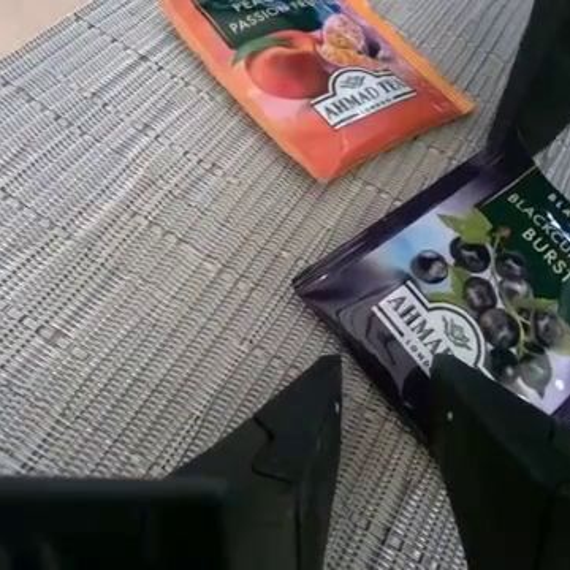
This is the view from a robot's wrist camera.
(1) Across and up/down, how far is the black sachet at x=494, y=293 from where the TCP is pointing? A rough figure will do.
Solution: 3 centimeters to the right, 1 centimeter up
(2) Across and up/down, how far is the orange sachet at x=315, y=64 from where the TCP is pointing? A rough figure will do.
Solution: 2 centimeters to the left, 7 centimeters up
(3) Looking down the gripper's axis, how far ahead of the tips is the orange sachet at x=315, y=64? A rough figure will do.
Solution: ~7 centimeters
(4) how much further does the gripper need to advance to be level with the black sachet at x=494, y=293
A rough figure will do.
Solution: ~3 centimeters
